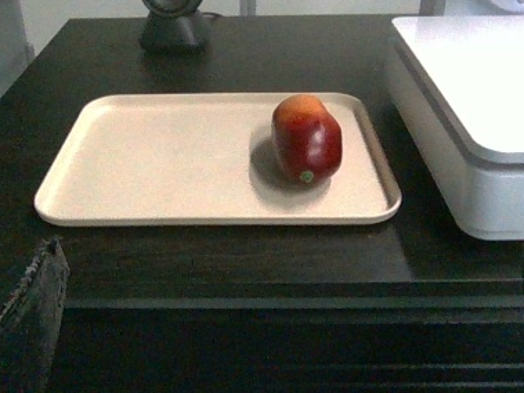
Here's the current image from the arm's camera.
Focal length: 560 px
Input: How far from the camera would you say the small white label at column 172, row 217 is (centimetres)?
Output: not in the image
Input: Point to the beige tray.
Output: column 158, row 162
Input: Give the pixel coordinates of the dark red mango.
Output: column 306, row 139
